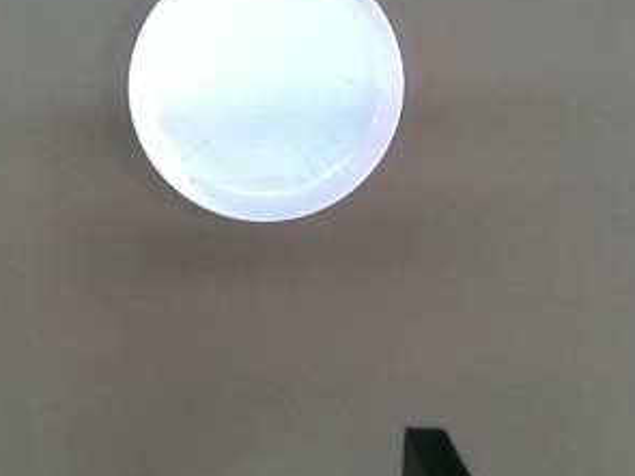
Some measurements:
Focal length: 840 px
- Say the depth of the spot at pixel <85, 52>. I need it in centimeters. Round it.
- approx. 55 centimeters
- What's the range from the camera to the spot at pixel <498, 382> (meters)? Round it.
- approx. 0.66 meters
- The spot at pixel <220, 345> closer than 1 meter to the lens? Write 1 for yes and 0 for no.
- 1
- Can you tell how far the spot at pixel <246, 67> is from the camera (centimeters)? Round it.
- approx. 56 centimeters
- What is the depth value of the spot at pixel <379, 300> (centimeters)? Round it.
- approx. 63 centimeters
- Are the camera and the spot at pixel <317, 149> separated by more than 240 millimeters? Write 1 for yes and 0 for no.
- 1
